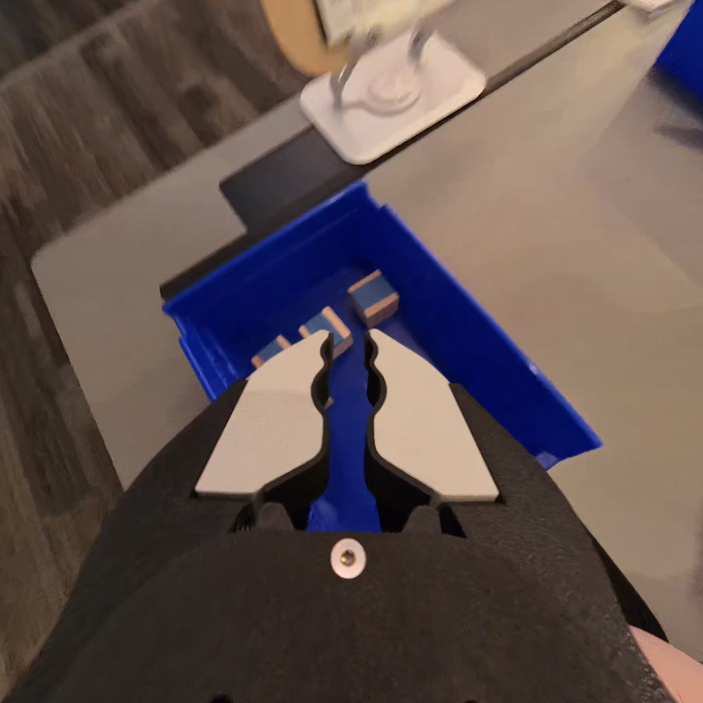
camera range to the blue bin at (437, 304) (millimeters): 271
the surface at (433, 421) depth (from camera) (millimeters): 82
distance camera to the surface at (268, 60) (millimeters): 1486
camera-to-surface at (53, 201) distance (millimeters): 1394
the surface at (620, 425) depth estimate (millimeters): 290
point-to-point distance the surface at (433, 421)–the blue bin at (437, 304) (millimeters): 208
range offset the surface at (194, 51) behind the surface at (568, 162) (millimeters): 1193
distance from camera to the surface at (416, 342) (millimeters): 327
